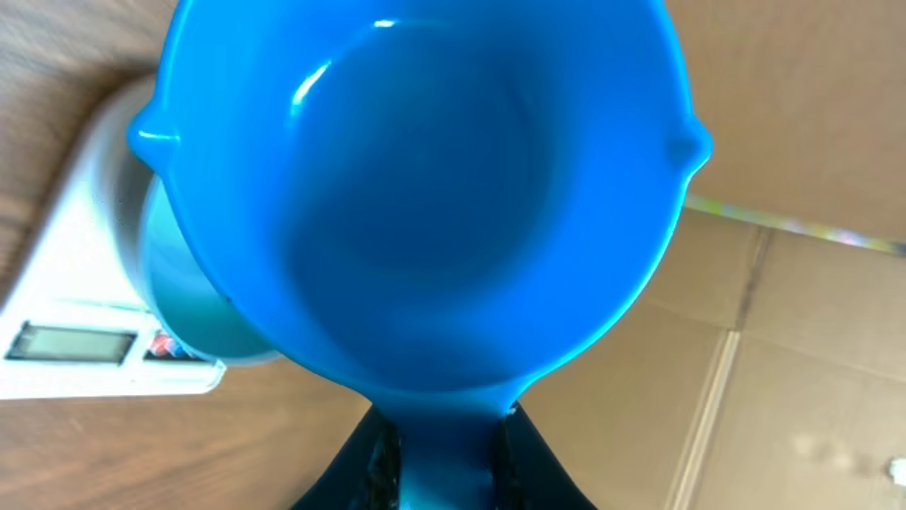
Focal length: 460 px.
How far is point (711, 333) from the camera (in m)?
0.898
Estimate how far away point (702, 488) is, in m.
0.847
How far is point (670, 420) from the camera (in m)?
0.892
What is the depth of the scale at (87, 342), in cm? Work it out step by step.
Physical size ≈ 18.5 cm
Opposite edges: (105, 103), (112, 395)
Apparent size = sqrt((112 - 105)^2 + (395 - 103)^2) = 292 px
Depth = focal length * physical size / apparent size = 460 * 18.5 / 292 = 29.1 cm
